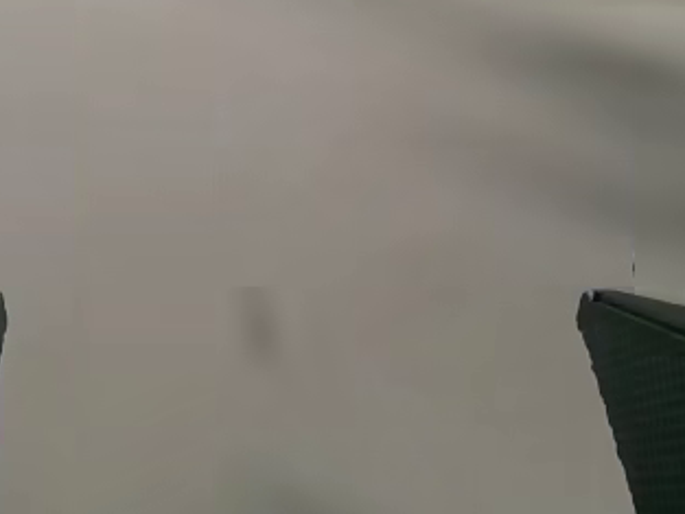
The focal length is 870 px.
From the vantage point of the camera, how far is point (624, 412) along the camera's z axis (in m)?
0.097

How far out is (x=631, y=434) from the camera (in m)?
0.096

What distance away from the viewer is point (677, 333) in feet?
0.286

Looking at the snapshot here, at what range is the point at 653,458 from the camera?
9.1 centimetres
